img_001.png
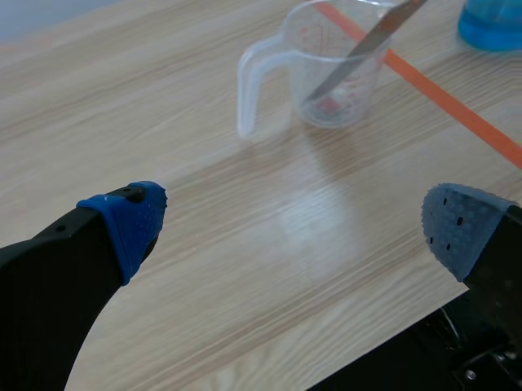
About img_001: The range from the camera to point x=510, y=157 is two hundred eighty-one millimetres.
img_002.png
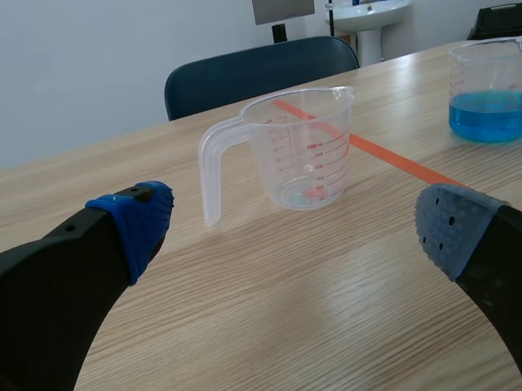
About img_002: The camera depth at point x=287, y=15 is one thousand two hundred thirty-nine millimetres.
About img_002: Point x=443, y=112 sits four hundred thirty millimetres from the camera.
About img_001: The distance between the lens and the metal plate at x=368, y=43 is two hundred thirty-four millimetres.
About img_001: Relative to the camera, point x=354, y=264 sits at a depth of two hundred forty-seven millimetres.
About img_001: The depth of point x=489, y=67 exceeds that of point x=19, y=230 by forty-seven millimetres.
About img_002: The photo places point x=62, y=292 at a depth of sixty-eight millimetres.
